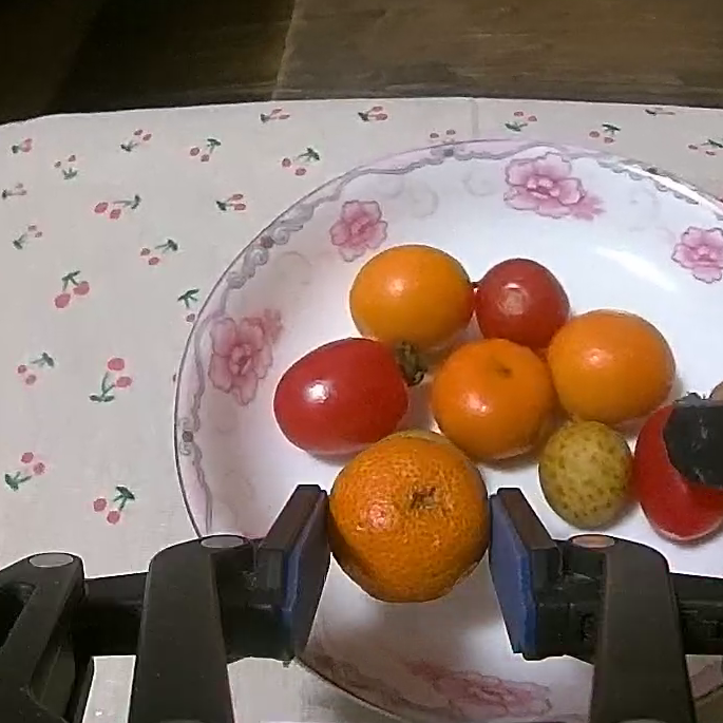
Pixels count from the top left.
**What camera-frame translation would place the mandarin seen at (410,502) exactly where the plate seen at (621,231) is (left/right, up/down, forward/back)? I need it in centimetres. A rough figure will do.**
right by 7 / up by 6 / forward by 11

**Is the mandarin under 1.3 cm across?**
no

